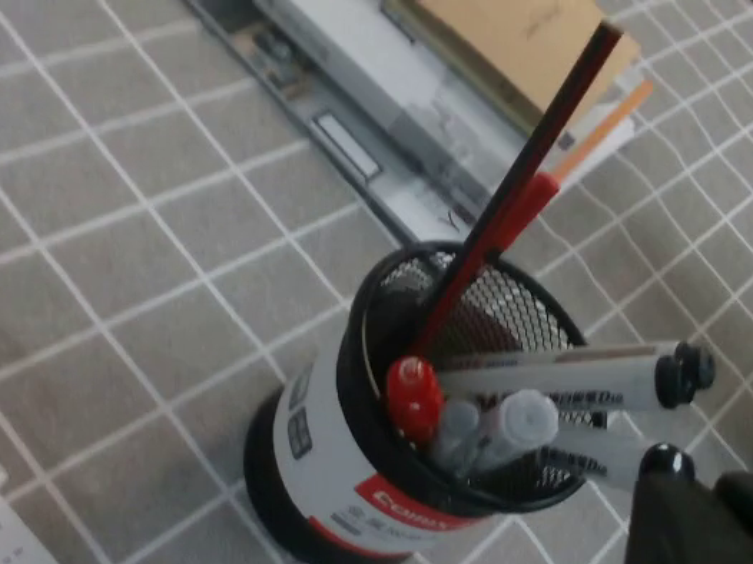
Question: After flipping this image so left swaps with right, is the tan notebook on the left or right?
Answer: left

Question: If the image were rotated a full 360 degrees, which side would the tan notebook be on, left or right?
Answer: right

